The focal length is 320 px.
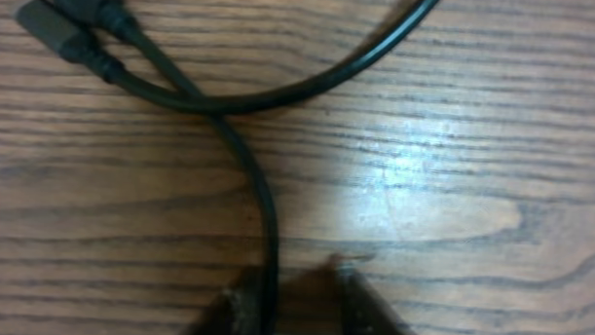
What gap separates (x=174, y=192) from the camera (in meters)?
0.10

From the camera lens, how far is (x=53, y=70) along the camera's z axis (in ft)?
0.33

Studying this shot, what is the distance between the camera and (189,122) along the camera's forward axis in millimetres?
100

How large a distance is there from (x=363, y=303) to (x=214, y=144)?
6.3 centimetres

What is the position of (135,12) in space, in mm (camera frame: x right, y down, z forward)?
(-51, -49, 100)

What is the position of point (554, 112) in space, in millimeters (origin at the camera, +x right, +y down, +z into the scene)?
(80, -17, 95)

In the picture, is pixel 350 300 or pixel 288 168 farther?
pixel 288 168

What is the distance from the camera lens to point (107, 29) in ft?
0.33

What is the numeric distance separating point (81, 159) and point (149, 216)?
0.03 m

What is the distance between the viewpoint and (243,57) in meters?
0.10

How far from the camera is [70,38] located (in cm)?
9.3

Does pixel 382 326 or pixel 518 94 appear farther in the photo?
pixel 518 94

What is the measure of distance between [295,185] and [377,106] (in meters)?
0.04

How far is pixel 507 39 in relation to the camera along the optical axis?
0.10 m

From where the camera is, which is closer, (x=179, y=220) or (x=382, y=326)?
(x=382, y=326)

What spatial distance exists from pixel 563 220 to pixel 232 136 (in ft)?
0.35

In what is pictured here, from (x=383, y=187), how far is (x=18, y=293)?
12.1cm

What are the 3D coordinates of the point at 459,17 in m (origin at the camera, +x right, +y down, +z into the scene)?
(0.050, -0.047, 0.097)

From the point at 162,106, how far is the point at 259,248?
5.4 centimetres

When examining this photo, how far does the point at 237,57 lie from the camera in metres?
0.10

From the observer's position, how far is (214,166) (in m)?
0.10
